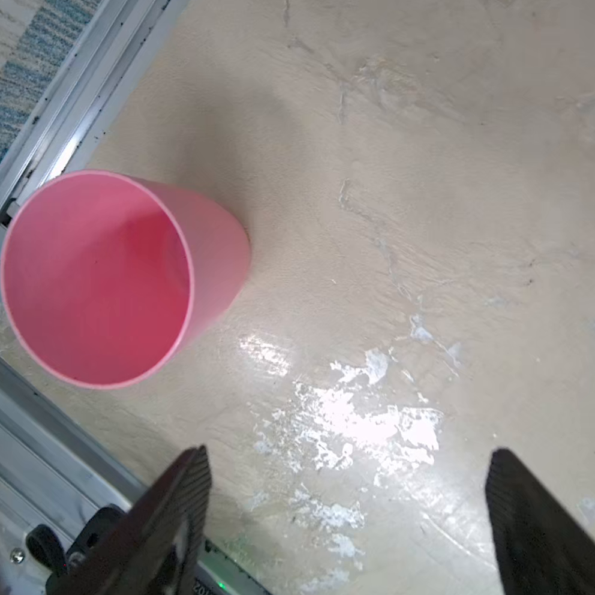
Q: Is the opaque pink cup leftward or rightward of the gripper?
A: left
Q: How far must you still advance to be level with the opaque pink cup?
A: 0.114 m
